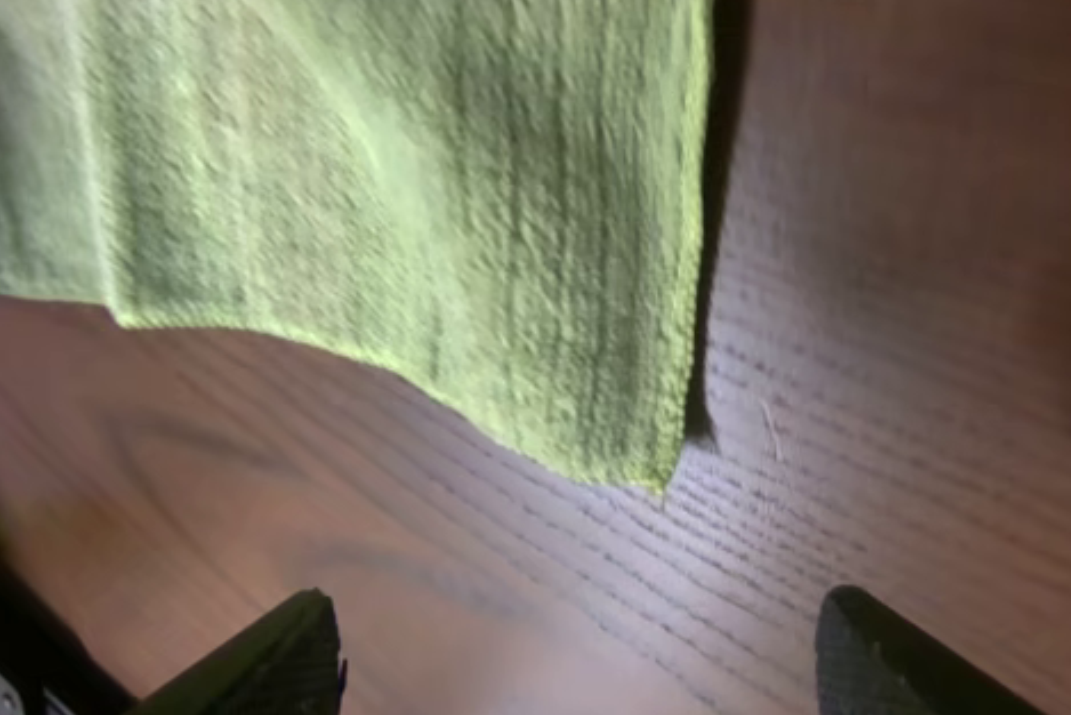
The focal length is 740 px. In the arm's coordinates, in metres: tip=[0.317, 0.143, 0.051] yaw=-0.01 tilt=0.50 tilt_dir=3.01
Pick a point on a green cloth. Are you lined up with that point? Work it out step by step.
Green cloth: at (350, 158)
Where the gripper would land: (723, 447)
Offset right in the image ≈ -0.093 m
Offset up in the image ≈ 0.052 m
Image right, in the arm's axes = (cos(yaw), sin(yaw)) = (cos(-0.01), sin(-0.01)) = (1.000, -0.010)
Image up, in the arm's axes = (-sin(yaw), cos(yaw)) = (0.010, 1.000)
Move = offset right * image right + offset up * image up = -0.093 * (1.000, -0.010) + 0.052 * (0.010, 1.000) = (-0.092, 0.053) m
Target = tip + move = (0.317, 0.143) + (-0.092, 0.053) = (0.225, 0.196) m
Distance to move = sqrt((-0.092)^2 + 0.053^2) = 0.106 m
Lined up (within 0.02 m)? 0.106 >= 0.02, so no
